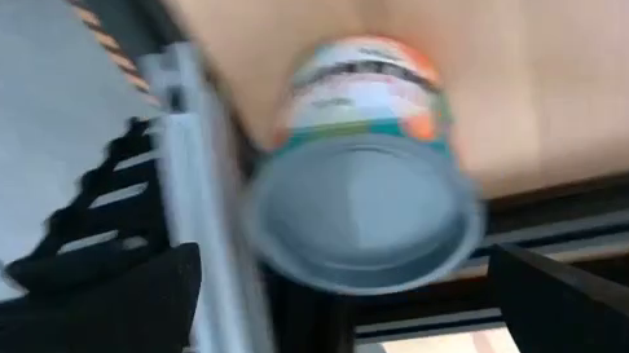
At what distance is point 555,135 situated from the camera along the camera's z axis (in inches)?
6.31

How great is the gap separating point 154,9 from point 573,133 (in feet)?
0.521

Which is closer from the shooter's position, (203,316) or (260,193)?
(260,193)

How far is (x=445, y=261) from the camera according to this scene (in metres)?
0.126

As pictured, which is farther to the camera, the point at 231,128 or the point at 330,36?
the point at 231,128

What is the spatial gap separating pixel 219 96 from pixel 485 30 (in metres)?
0.096

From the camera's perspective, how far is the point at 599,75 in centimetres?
14.3

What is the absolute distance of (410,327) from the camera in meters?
0.224

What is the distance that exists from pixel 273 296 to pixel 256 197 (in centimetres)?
5.7

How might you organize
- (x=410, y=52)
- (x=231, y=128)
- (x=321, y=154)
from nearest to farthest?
(x=321, y=154) → (x=410, y=52) → (x=231, y=128)

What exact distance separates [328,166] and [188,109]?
0.221 ft

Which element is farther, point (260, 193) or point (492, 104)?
point (492, 104)

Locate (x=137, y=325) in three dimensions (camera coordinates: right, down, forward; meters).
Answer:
(-0.032, 0.027, 0.076)

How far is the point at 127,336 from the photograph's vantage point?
72 millimetres

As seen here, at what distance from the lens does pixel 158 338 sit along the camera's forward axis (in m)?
0.083

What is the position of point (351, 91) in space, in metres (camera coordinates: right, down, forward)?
(0.010, -0.023, 0.116)

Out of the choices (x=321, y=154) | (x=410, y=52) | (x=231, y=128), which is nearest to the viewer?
(x=321, y=154)

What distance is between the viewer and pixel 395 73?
12.4cm

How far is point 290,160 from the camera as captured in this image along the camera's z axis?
0.113 metres

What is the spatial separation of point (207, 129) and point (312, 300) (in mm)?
86

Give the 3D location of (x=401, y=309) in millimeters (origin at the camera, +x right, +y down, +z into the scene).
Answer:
(46, 71, 222)

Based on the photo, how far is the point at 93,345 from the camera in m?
0.063

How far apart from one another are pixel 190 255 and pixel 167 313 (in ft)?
0.055
